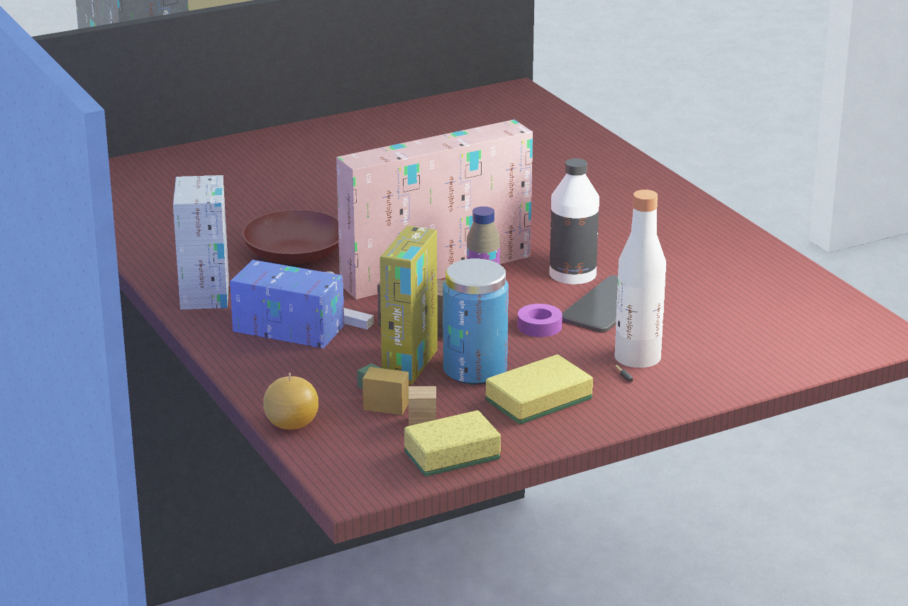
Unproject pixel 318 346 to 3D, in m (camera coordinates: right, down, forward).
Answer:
(-0.177, 0.057, 2.637)

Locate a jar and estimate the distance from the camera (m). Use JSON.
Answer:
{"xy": [474, 321], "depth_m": 2.503}

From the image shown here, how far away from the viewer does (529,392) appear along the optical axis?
8.103 feet

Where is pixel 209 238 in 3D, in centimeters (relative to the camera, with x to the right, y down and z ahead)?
(-32.7, -8.6, 268.7)

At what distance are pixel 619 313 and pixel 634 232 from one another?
11.4cm

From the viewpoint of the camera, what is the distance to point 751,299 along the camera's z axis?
276.1 cm

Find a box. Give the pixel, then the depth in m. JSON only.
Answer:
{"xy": [409, 301], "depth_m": 2.495}

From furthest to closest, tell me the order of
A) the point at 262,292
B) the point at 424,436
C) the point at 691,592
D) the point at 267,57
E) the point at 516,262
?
the point at 691,592, the point at 267,57, the point at 516,262, the point at 262,292, the point at 424,436

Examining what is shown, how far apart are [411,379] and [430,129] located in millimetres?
848

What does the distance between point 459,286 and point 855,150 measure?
8.228 ft

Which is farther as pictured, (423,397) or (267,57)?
(267,57)

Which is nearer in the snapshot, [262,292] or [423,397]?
[423,397]

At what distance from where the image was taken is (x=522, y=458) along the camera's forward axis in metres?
2.393

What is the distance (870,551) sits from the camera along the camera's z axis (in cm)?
375.7

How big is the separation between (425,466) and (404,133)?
3.437 feet

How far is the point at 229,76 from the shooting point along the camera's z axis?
3.238 metres

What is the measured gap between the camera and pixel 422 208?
2751 mm

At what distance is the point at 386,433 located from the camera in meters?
2.444

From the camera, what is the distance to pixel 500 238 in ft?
9.311
